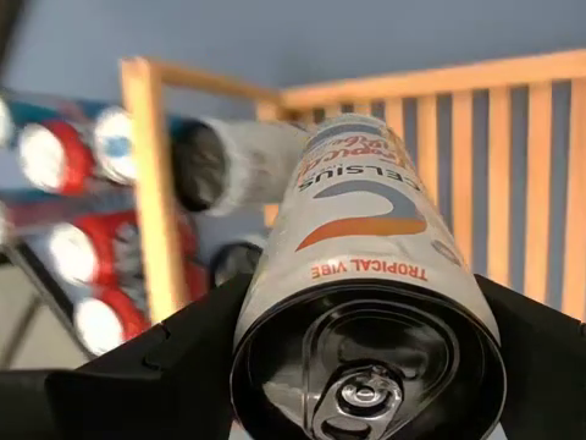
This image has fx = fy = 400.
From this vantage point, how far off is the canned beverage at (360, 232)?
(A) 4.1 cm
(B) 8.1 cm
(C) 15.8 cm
(B)

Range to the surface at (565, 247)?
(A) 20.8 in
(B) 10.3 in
(B)

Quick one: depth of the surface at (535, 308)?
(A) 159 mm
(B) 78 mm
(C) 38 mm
(B)

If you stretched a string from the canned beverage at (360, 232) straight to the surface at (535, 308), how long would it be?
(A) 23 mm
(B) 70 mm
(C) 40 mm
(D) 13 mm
(C)

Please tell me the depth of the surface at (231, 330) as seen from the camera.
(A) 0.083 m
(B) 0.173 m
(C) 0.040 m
(A)

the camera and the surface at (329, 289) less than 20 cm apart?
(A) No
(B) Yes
(B)

